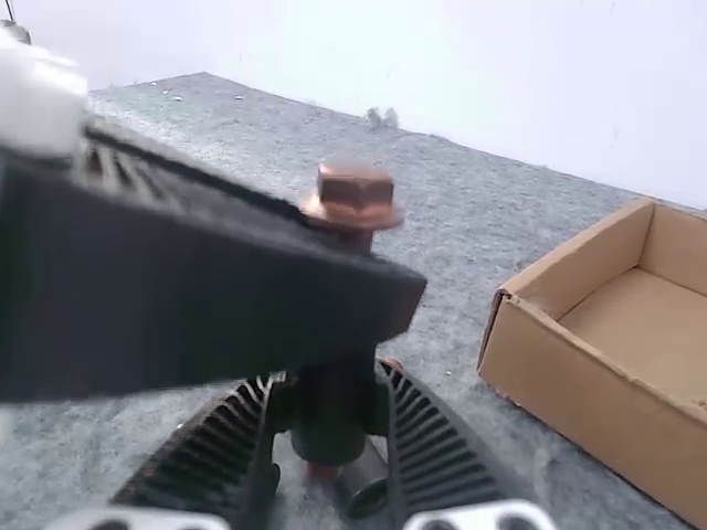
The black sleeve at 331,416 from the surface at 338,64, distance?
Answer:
approx. 0.484 m
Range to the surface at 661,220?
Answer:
approx. 0.265 m
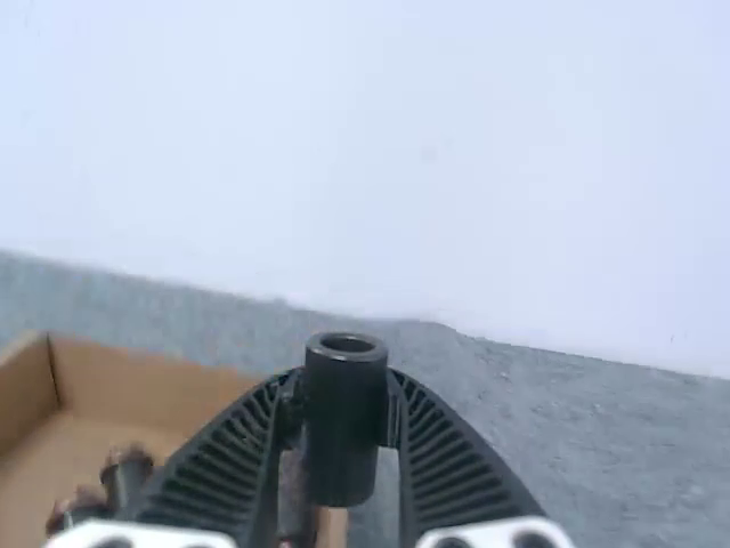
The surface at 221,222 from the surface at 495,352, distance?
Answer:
approx. 0.283 m
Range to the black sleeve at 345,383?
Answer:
approx. 0.113 m
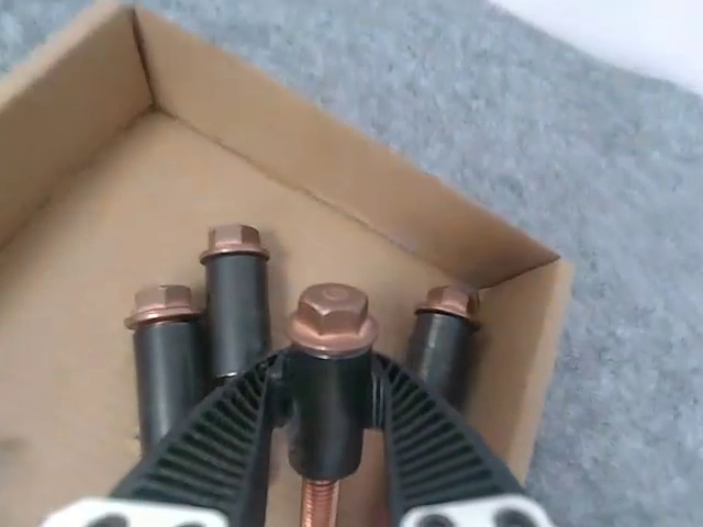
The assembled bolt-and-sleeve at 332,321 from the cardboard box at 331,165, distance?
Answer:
approx. 0.096 m
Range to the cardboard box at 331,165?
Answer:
approx. 0.191 m
